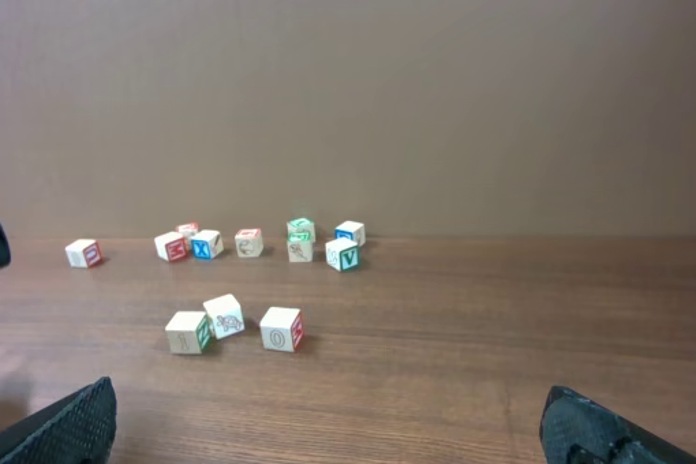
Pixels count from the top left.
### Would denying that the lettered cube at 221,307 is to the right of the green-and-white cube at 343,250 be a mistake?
no

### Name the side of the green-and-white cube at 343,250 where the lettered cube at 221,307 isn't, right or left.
right

